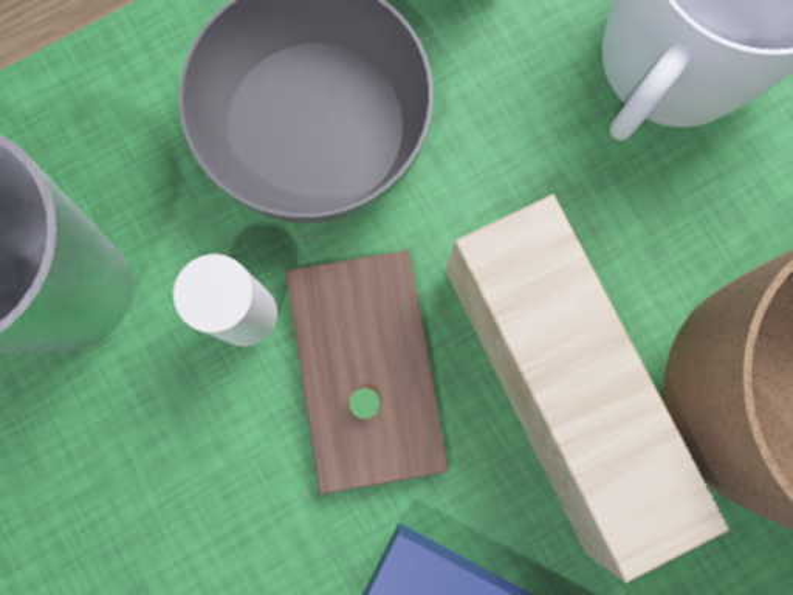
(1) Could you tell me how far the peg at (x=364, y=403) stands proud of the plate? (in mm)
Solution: Approximately 7 millimeters
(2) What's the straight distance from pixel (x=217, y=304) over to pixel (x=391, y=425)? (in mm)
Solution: Approximately 100 millimeters
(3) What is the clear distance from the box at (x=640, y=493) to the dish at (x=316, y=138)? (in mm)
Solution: Approximately 39 millimeters
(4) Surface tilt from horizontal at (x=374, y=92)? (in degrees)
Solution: Approximately 0°
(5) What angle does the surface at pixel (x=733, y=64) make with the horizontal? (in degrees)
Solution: Approximately 89°
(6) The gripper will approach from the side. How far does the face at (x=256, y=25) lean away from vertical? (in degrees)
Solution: Approximately 18°
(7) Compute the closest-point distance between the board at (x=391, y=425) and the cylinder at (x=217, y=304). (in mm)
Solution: Approximately 8 millimeters
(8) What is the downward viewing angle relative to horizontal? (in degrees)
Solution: Approximately 81°
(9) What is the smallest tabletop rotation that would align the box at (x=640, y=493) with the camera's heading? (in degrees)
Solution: Approximately 26°
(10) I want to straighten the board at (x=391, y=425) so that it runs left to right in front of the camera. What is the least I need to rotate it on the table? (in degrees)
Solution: Approximately 80°
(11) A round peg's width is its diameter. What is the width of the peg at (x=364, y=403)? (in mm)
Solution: Approximately 13 millimeters
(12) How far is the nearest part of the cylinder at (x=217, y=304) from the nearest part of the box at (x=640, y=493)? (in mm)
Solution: Approximately 83 millimeters
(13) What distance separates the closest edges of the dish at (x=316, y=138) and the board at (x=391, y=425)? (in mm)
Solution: Approximately 19 millimeters
